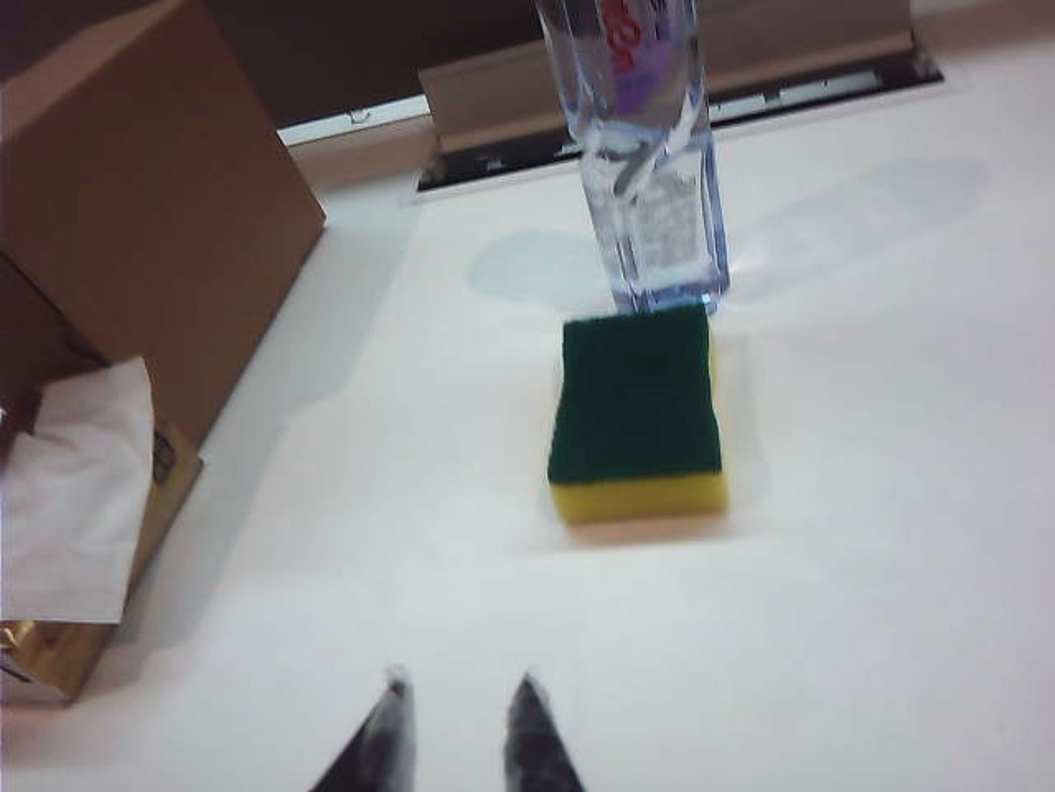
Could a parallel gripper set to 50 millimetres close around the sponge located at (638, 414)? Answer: Nope
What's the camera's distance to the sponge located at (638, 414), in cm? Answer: About 31.2 centimetres
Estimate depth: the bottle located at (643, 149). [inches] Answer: About 12.6 inches
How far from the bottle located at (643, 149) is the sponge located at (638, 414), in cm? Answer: About 11.4 centimetres
